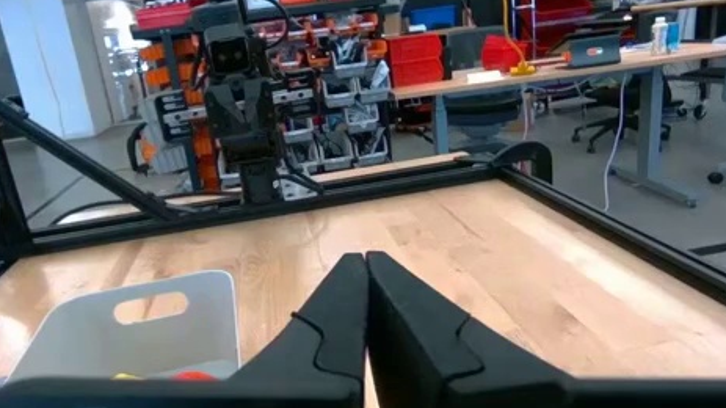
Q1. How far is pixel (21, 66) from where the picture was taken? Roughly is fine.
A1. 4.5 metres

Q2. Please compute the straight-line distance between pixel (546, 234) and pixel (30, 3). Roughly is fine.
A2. 5.4 metres

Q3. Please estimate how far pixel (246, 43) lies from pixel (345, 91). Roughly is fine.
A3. 1.7 metres

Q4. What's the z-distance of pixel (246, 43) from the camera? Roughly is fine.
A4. 0.6 metres

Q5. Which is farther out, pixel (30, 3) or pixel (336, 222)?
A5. Pixel (30, 3)

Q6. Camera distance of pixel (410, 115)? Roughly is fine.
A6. 3.7 metres

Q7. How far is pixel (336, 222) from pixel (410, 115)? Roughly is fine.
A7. 3.2 metres

